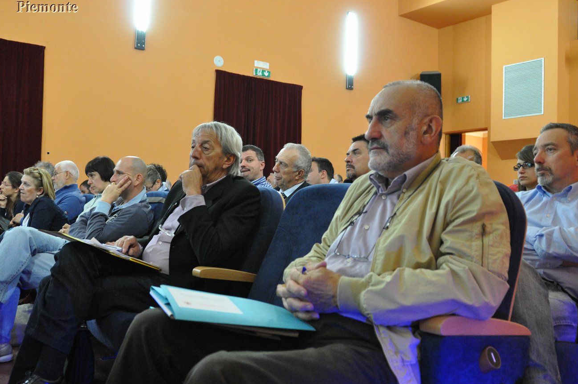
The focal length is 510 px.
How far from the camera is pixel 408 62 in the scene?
9970 millimetres

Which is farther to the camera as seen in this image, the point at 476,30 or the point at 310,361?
the point at 476,30

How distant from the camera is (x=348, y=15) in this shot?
9170mm

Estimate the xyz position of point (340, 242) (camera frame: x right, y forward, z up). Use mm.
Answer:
(146, 1461, -145)

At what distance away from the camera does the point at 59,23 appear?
6514mm

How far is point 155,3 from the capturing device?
7208 mm

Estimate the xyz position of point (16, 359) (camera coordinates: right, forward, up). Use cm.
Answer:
(-96, 176, -59)

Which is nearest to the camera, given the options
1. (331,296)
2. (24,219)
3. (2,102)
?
(331,296)

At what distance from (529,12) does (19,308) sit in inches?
338

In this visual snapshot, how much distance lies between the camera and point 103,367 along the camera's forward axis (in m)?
2.55

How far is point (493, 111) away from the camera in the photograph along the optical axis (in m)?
9.01

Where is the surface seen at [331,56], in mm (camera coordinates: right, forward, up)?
(743, 8972, 2365)

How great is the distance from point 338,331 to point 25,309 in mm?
2910

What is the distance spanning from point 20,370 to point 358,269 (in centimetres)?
126

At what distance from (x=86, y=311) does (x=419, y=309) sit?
126 cm

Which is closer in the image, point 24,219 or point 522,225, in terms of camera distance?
point 522,225

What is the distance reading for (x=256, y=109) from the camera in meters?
8.13

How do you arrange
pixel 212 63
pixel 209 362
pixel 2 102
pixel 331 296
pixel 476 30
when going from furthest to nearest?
pixel 476 30 > pixel 212 63 > pixel 2 102 > pixel 331 296 > pixel 209 362

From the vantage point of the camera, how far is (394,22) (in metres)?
9.79

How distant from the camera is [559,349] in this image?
165 cm

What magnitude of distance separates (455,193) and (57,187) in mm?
4945

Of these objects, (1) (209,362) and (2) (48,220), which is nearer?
(1) (209,362)

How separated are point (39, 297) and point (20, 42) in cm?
549
